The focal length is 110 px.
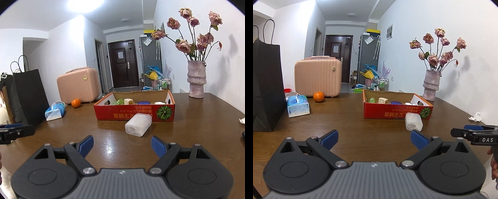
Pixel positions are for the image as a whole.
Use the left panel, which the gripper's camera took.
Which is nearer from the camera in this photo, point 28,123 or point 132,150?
point 132,150

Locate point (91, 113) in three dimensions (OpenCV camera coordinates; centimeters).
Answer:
(-16.4, 1.4, 58.4)

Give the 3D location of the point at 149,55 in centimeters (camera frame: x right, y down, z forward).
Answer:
(73.8, -150.8, 284.2)

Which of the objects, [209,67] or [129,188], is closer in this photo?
[129,188]

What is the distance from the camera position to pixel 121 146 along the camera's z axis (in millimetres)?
313

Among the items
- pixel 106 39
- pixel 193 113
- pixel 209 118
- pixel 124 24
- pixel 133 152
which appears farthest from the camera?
pixel 106 39

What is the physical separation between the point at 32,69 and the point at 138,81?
4.408 meters

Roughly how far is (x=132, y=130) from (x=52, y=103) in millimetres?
3823

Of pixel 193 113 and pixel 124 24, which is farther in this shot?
pixel 124 24

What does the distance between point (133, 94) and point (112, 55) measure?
461.6 cm

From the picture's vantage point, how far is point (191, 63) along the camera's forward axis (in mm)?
553

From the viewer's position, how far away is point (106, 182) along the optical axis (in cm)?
4.7

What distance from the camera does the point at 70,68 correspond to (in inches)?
110.01

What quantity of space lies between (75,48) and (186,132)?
321.5cm

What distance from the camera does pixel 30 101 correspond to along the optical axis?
48.1 centimetres

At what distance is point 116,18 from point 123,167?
411.8cm

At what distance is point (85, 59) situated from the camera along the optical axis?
8.728ft

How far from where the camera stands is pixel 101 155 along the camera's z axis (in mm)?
287

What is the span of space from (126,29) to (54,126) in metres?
4.774

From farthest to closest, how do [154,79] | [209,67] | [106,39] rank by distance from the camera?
1. [106,39]
2. [154,79]
3. [209,67]

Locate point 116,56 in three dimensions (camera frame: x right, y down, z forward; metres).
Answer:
(-0.296, -2.365, 4.581)

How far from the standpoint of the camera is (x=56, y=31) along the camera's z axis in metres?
2.396

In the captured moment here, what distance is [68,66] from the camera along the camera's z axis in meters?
2.777
